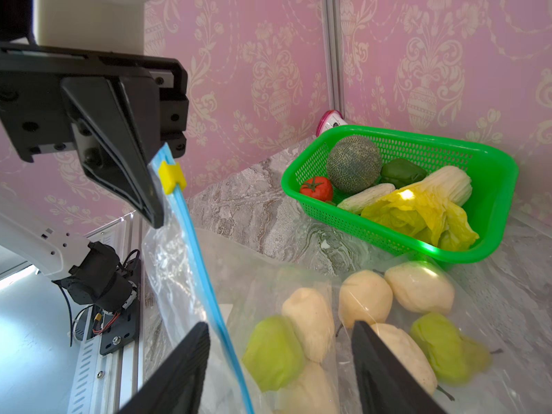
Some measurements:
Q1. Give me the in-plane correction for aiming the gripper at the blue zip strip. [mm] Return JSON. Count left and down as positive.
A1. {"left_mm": 59, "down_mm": -55}

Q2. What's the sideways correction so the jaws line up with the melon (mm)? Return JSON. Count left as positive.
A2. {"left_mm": -153}

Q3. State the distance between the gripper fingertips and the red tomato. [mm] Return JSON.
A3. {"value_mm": 427}

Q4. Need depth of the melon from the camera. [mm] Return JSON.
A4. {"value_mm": 475}

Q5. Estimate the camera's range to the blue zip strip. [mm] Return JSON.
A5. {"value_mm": 117}

